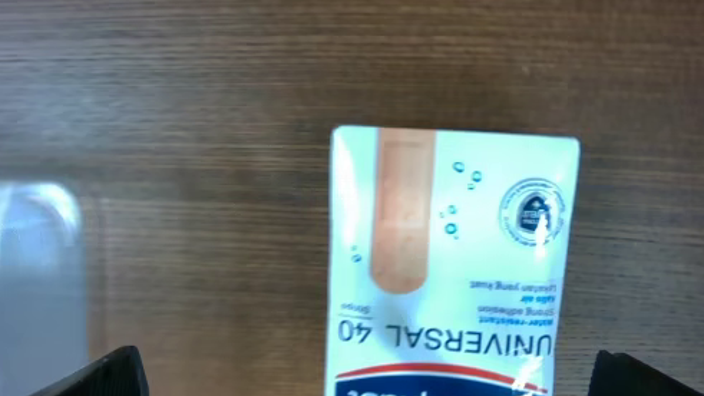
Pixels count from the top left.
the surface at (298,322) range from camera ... 20.0 centimetres
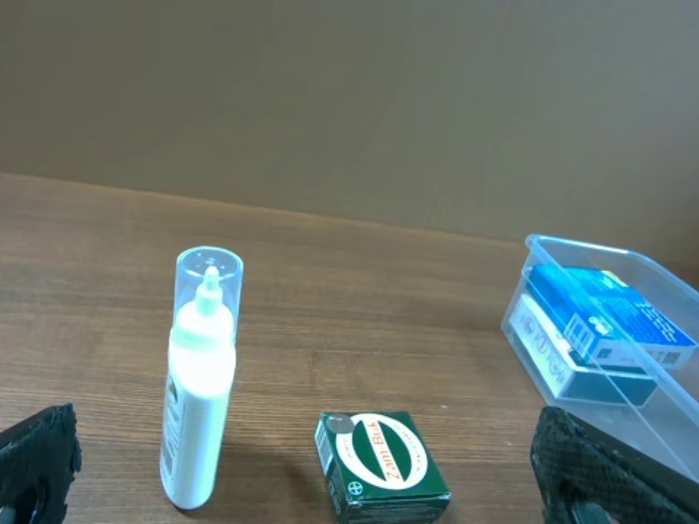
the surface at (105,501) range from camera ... 23.8 centimetres
